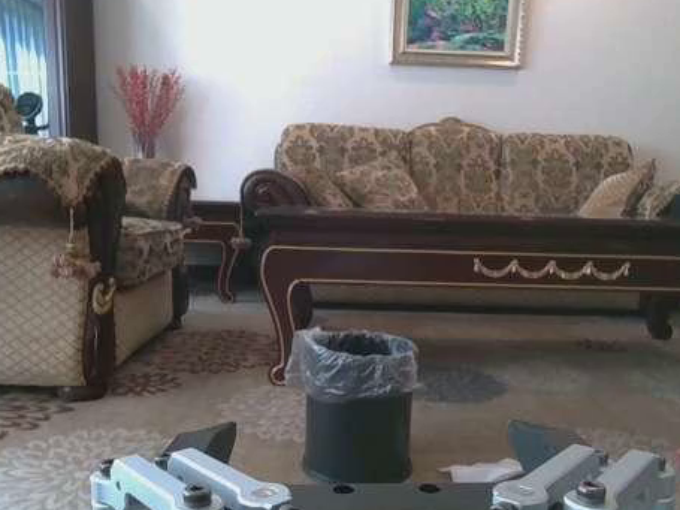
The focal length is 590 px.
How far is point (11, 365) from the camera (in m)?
1.486
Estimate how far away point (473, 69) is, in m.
3.607
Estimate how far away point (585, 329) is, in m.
2.610
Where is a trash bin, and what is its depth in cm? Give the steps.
Pixel: (356, 376)
Opposite edges: (307, 405), (410, 408)
Size in the image = sqrt((410 - 307)^2 + (408 - 405)^2) = 103 px
Actual size ≈ 20.0 cm
Distance from the camera = focal length * actual size / size in the image = 590 * 20.0 / 103 = 114.6 cm
